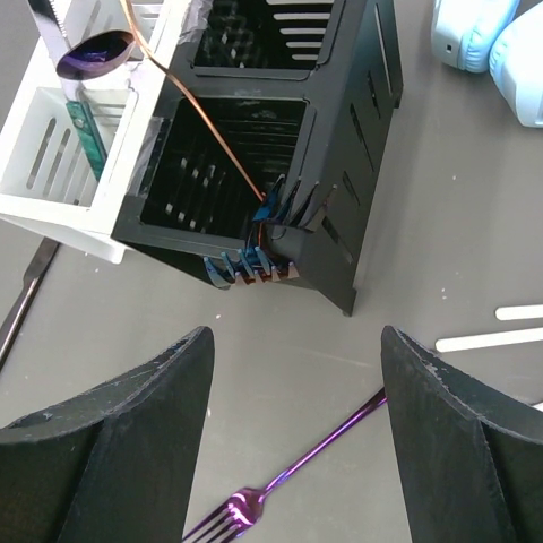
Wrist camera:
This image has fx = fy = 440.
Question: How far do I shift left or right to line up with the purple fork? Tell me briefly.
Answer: Probably 0.042 metres left.

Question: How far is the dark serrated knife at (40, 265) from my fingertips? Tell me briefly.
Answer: Something like 0.357 metres.

